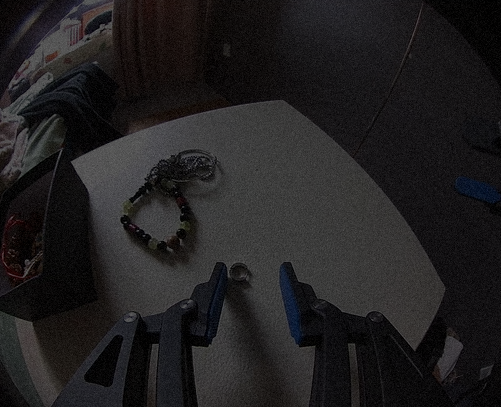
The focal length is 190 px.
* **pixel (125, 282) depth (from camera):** 11 cm
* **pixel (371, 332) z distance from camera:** 6 cm
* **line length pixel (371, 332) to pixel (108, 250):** 17 cm
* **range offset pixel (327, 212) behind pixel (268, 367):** 7 cm
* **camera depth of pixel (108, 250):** 12 cm
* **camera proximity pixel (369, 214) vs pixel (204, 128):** pixel (369, 214)
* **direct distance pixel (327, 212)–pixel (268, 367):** 13 cm
